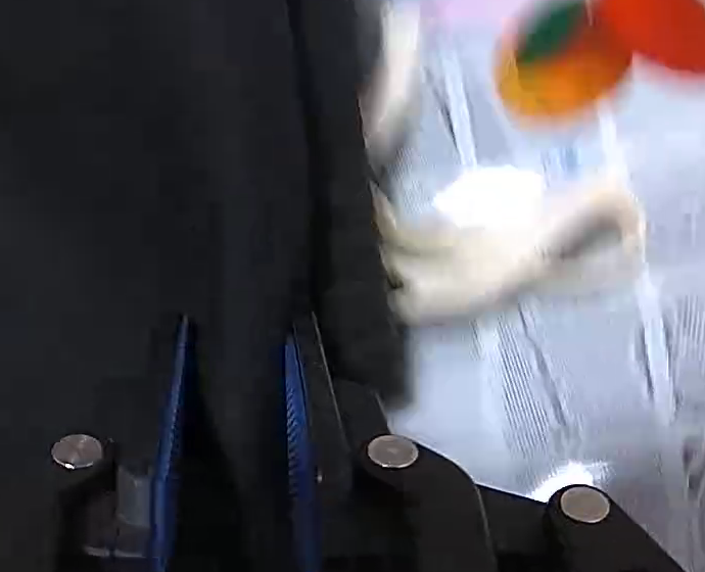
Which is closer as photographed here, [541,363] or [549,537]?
[549,537]

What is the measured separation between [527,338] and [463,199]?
0.041m

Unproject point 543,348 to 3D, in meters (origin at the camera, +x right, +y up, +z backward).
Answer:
(0.046, -0.016, -0.148)

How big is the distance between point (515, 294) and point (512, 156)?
0.039 metres

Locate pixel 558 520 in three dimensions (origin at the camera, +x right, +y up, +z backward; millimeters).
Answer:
(27, -30, -73)

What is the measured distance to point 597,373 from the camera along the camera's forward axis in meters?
0.142

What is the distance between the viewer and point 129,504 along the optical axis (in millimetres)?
73

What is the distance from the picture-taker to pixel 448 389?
150 millimetres

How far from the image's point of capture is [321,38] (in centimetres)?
14.6

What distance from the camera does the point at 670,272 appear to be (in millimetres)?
145

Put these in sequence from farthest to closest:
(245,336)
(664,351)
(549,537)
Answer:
1. (664,351)
2. (245,336)
3. (549,537)

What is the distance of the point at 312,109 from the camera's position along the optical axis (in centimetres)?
14.1

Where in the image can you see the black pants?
(18, 143)

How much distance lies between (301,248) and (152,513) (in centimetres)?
6.8

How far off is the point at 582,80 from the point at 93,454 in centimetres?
15.8

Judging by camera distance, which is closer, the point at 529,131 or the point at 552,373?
the point at 552,373

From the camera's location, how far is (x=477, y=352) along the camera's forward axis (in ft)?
0.498

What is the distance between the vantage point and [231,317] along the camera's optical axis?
0.120 metres
